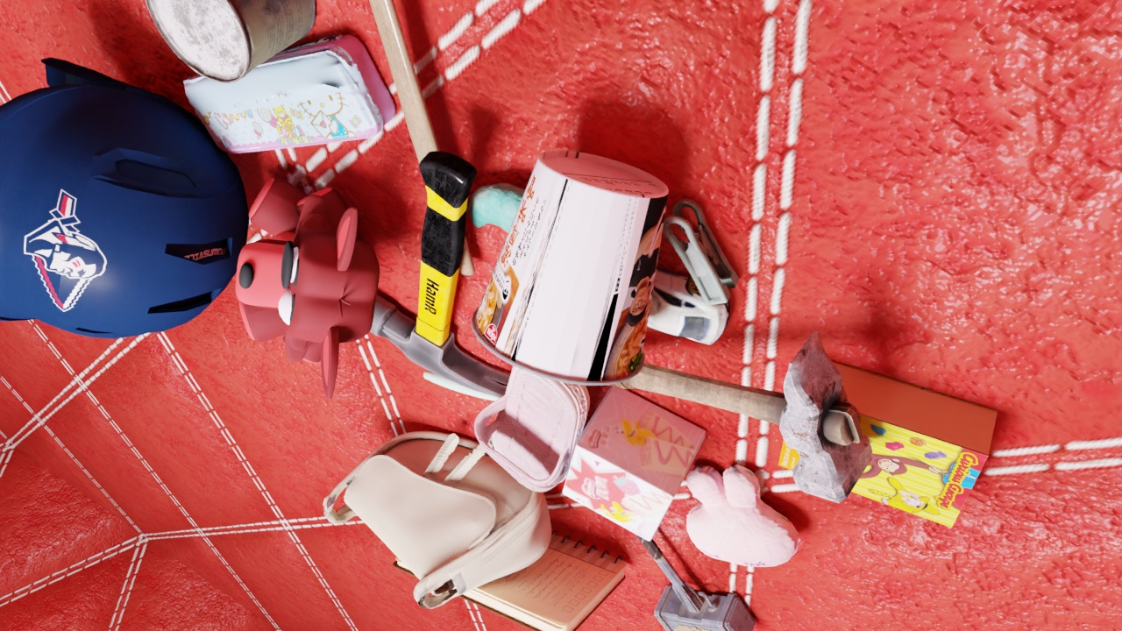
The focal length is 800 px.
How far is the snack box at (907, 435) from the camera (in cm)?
57.9
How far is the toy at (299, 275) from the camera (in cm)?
69.7
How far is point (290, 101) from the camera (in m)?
0.640
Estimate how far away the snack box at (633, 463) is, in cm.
72.5
